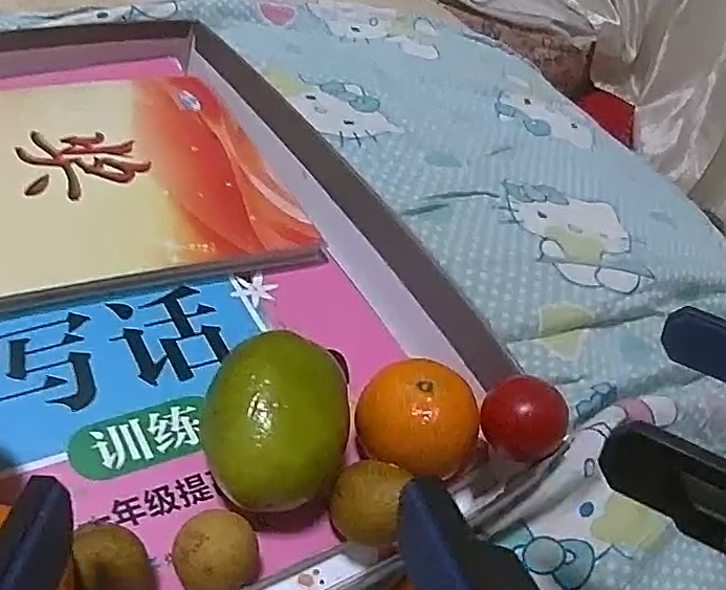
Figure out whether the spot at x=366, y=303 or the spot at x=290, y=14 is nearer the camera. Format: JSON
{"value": "spot at x=366, y=303"}
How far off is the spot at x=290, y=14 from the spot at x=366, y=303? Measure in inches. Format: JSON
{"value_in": 11.3}
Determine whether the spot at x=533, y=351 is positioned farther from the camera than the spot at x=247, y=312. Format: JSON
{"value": true}
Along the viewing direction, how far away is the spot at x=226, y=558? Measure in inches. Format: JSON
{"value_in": 5.9}
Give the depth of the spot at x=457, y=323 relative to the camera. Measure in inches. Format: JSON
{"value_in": 9.5}
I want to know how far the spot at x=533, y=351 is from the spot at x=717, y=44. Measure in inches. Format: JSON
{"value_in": 53.5}
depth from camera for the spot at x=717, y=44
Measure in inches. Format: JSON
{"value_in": 48.6}
